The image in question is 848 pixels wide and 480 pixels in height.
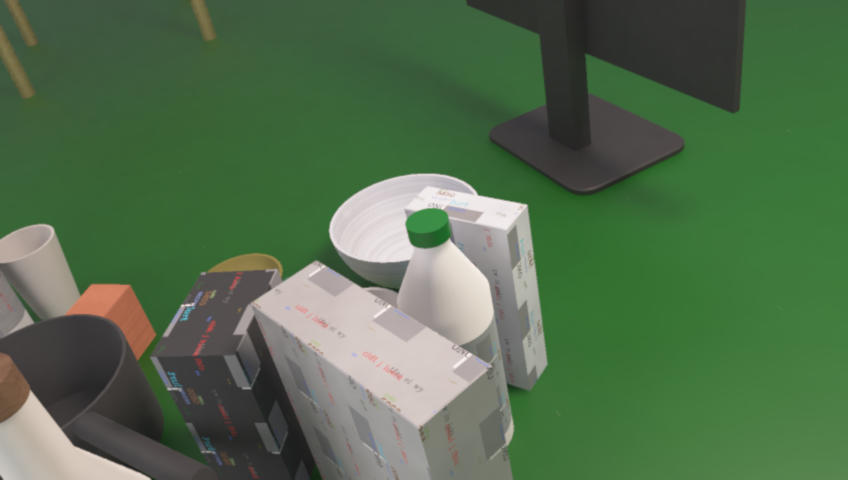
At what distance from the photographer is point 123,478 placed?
391 millimetres

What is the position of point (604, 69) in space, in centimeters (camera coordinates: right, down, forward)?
(27.3, -25.8, 115.7)

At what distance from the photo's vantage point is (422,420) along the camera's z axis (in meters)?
0.39

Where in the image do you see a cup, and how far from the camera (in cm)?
(38, 270), 84.6 cm

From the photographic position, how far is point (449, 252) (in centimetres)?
52.6

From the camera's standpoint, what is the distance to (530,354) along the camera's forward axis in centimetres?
65.1

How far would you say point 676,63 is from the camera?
0.77 meters

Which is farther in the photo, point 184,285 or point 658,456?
point 184,285

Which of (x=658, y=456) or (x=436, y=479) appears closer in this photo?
(x=436, y=479)

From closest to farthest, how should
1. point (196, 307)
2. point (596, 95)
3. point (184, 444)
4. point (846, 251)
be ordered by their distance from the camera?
point (196, 307) → point (184, 444) → point (846, 251) → point (596, 95)

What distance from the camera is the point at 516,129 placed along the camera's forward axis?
3.392 feet

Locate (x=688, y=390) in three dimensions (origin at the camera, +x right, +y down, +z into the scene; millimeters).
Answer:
(220, 125, 636)

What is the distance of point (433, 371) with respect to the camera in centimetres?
42.0

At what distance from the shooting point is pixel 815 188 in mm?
825

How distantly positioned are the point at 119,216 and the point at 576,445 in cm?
73.4

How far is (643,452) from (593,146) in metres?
0.47

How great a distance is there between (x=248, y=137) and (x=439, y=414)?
2.888ft

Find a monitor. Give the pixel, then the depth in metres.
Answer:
(632,42), 0.815 metres
